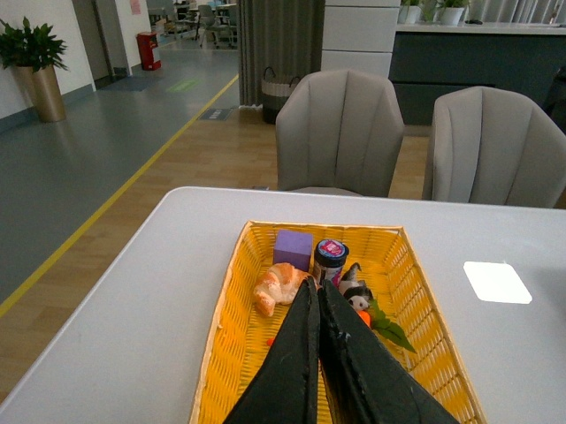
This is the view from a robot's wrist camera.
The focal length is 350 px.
[INFO] pixel 361,74 depth from viewpoint: 43.0 in
[INFO] pixel 291,382 depth (from camera): 2.5 in
[INFO] pixel 149,341 depth value: 19.4 in
